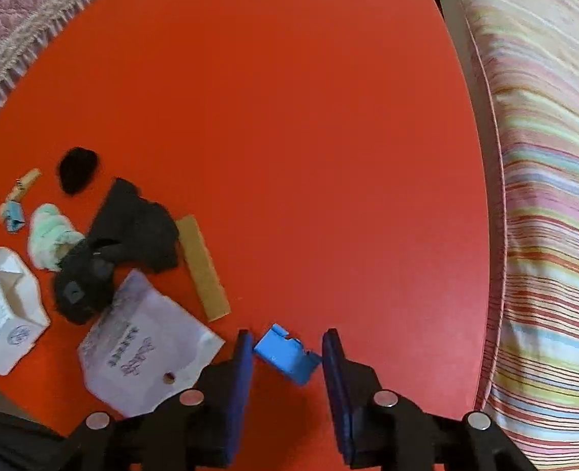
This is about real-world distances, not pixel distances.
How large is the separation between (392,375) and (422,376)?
17 millimetres

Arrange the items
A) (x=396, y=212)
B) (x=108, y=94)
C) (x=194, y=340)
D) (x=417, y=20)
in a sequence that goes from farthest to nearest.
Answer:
(x=417, y=20) > (x=108, y=94) > (x=396, y=212) > (x=194, y=340)

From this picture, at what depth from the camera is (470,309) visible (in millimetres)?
150

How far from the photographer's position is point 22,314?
0.144 m

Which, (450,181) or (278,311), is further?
(450,181)

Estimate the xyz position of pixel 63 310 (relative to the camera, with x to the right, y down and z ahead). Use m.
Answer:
(-0.120, 0.037, 0.131)

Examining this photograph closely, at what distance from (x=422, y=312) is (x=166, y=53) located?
0.294m

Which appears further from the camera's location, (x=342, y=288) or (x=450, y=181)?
(x=450, y=181)

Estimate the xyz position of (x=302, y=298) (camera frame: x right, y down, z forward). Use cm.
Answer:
(0.7, 3.2, 15.7)

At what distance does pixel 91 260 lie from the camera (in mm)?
137

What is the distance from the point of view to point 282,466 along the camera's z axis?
0.126 m

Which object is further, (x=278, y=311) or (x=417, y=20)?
(x=417, y=20)

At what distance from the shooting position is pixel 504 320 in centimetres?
24.1

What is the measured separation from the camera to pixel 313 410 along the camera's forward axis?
136mm

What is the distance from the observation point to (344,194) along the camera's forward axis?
0.583 feet

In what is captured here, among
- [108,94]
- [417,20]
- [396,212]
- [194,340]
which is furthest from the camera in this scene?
[417,20]

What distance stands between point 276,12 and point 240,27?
0.042 meters

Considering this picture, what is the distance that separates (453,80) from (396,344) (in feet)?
0.713

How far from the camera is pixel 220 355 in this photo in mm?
147

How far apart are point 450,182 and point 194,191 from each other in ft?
0.521

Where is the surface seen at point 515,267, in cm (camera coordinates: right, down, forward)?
(22.5, 2.7, 25.1)

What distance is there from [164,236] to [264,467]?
0.127 metres

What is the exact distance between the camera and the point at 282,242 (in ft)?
0.553
